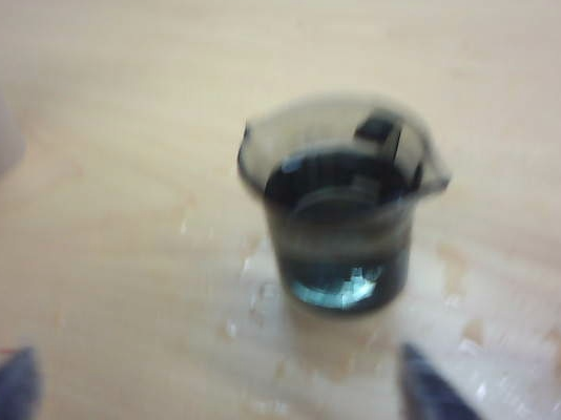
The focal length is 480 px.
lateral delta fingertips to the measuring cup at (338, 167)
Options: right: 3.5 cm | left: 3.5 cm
right: 3.5 cm

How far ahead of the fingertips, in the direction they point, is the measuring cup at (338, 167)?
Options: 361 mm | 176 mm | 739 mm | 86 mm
86 mm

